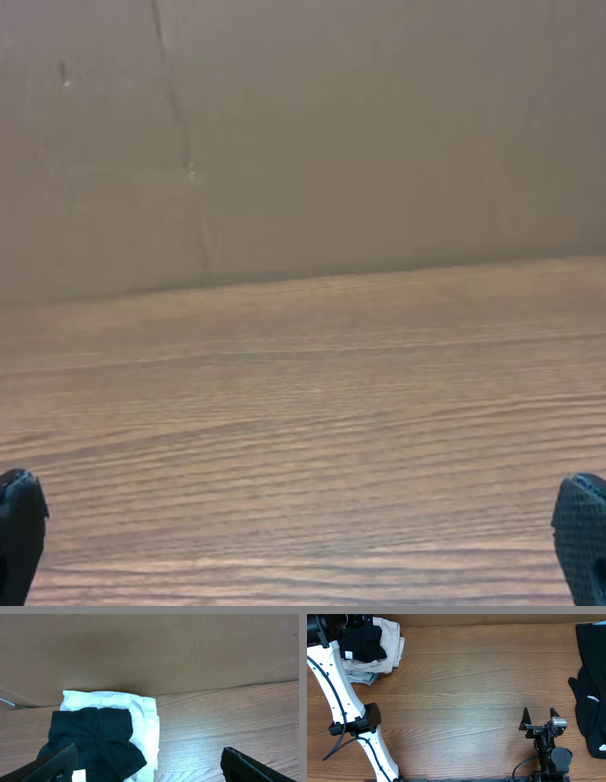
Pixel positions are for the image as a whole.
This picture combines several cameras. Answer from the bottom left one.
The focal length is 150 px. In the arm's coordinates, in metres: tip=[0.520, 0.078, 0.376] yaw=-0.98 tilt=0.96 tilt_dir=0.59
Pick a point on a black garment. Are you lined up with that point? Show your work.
Black garment: at (93, 740)
Where the gripper would land if it went straight down: (148, 775)
Error right in the image ≈ -0.134 m
Error up in the image ≈ 0.071 m
Image right, in the arm's axes = (cos(yaw), sin(yaw)) = (cos(-0.98), sin(-0.98)) = (0.557, -0.830)
Image up, in the arm's axes = (-sin(yaw), cos(yaw)) = (0.830, 0.557)
Move = error right × image right + error up × image up = -0.134 × (0.557, -0.830) + 0.071 × (0.830, 0.557) = (-0.016, 0.151) m
Target = tip + move = (0.520, 0.078) + (-0.016, 0.151) = (0.504, 0.229) m
Distance to move = √((-0.016)² + 0.151²) = 0.152 m
Lined up (within 0.02 m)? 0.152 ≥ 0.02, so no
